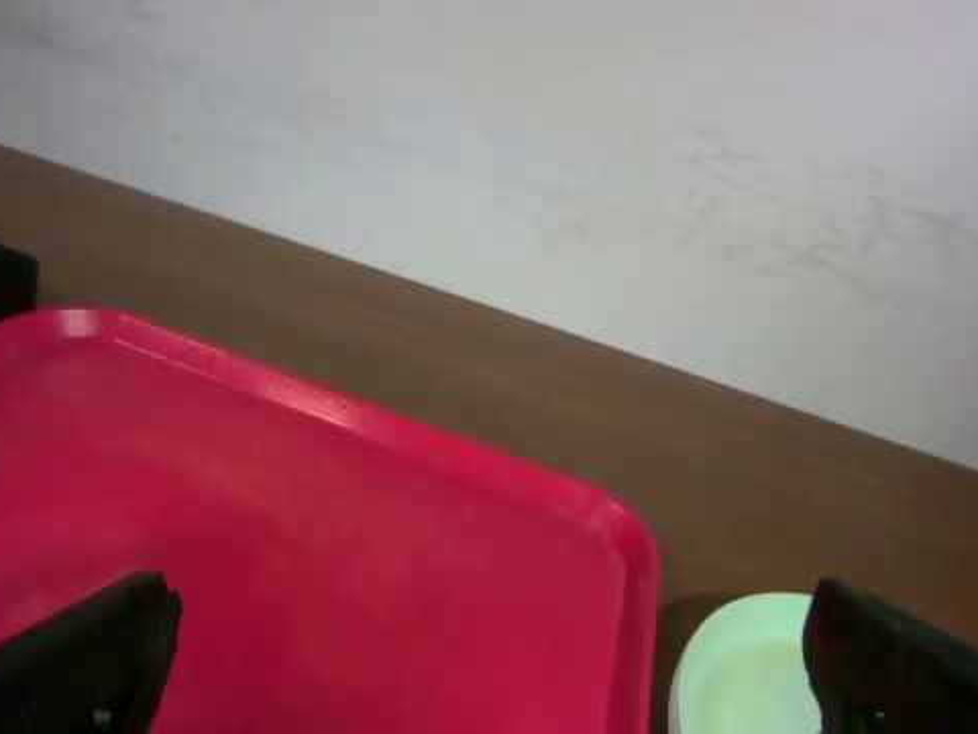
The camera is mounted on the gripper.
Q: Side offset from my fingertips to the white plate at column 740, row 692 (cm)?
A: right: 11.4
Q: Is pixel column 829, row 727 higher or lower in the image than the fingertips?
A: lower
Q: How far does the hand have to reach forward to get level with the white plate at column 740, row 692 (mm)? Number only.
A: 138
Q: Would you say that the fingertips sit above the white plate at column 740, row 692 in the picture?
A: yes
